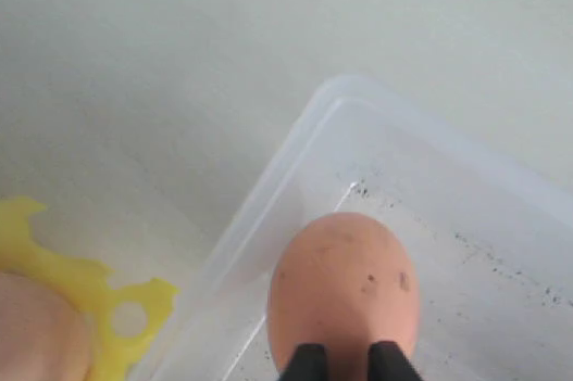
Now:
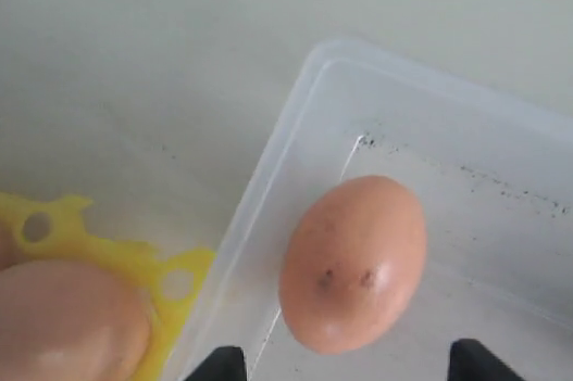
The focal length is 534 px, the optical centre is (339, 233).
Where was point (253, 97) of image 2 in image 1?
[248, 123]
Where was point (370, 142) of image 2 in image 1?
[363, 191]
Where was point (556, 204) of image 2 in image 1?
[547, 291]
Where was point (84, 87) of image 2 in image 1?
[65, 80]
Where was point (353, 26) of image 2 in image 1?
[365, 70]
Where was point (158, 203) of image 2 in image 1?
[123, 218]
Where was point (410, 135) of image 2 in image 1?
[407, 192]
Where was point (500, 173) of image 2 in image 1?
[495, 249]
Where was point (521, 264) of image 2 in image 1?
[503, 349]
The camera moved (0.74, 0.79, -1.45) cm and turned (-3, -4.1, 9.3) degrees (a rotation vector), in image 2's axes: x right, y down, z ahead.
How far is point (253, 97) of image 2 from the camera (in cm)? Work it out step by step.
In image 1: (248, 123)
Lens distortion: small
With the camera's turn undone = (248, 123) rotated by (3, 4.1, -9.3) degrees = (267, 108)
Shift in x = 267 - 253 = 14 px
Pixels from centre = 267 - 339 = -72 px
Depth = (focal length · move right - pixels from centre · move ahead) / shift = (534 · 0.74 - (-72) · (-1.45)) / 14 = (395.16 - 104.4) / 14 = 290.76 / 14 = 20.8 cm
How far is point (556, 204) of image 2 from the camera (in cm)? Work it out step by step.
In image 1: (547, 291)
Lens distortion: small
With the camera's turn undone = (547, 291) rotated by (3, 4.1, -9.3) degrees = (596, 226)
Shift in x = 596 - 556 = 40 px
Pixels from centre = 596 - 339 = 257 px
Depth = (focal length · move right - pixels from centre · move ahead) / shift = (534 · 0.74 - 257 · (-1.45)) / 40 = (395.16 - (-372.65)) / 40 = 767.81 / 40 = 19.2 cm
